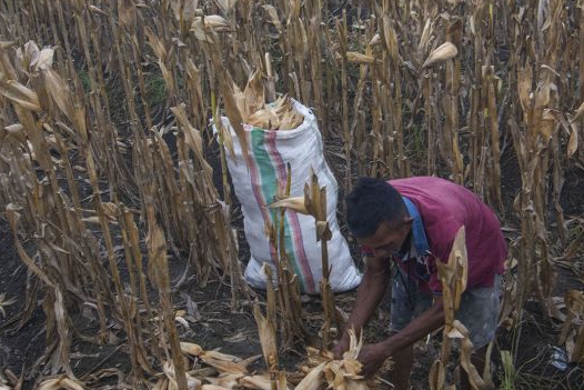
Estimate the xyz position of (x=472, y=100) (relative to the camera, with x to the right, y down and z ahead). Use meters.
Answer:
(0.76, -0.40, 3.20)

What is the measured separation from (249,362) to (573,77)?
2.32 meters

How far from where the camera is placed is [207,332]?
3076mm

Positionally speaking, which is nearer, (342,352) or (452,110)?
(342,352)

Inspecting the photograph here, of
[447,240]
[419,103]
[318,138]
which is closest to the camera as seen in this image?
[447,240]

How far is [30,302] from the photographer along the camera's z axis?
3.25 meters

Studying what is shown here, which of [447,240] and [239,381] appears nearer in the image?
[447,240]

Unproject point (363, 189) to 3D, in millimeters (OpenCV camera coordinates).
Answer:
(193, -15, 2074)

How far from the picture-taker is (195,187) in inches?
122

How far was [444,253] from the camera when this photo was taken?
2182 mm

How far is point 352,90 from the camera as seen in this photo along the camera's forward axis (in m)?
4.66

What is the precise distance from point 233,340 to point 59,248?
0.74 m

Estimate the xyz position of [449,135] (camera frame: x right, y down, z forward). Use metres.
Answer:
(0.75, -0.29, 3.65)

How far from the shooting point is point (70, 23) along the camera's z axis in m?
5.88

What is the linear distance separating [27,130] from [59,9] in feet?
7.64

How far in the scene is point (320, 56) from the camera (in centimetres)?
385

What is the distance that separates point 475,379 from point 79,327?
1.73 m

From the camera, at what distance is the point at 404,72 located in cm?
421

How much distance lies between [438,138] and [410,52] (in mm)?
417

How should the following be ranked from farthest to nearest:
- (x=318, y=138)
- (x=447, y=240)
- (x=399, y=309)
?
(x=318, y=138) > (x=399, y=309) > (x=447, y=240)

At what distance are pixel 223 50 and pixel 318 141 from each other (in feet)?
3.09

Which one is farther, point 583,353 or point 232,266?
point 232,266

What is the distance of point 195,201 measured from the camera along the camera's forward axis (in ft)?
10.8
